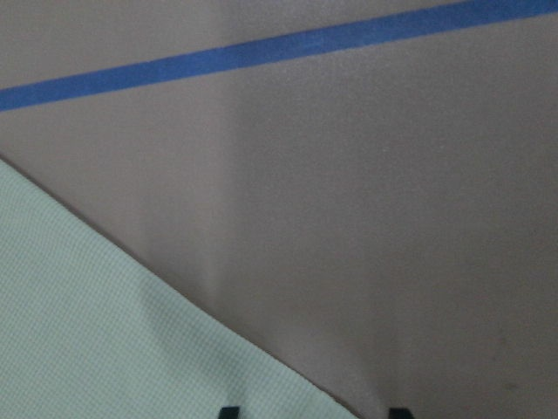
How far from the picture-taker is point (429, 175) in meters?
0.153

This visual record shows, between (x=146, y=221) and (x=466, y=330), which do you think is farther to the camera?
(x=146, y=221)

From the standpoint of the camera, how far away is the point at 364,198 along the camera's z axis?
0.515 ft

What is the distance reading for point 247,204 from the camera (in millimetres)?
165

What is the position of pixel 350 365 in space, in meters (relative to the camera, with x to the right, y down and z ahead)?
(0.028, 0.061, 0.158)

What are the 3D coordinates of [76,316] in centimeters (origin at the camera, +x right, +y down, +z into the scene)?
(-8.9, 4.7, 17.7)

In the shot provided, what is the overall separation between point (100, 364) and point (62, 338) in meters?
0.021

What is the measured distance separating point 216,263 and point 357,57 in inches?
3.93

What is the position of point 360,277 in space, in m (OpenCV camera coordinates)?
(0.031, 0.027, 0.157)

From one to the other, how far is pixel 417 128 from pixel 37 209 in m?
0.165

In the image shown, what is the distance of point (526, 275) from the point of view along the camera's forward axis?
5.79 inches

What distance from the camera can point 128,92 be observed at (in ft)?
0.570

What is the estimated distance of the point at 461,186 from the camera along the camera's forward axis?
151 millimetres

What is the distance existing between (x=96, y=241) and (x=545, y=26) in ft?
0.642

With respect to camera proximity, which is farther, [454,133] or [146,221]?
[146,221]

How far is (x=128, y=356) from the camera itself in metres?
0.172

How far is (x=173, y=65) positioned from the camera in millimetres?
170

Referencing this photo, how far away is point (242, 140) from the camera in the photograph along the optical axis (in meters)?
0.165

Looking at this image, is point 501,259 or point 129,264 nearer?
point 501,259

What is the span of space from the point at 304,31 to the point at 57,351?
0.173 m

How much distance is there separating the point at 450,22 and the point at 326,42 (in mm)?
47
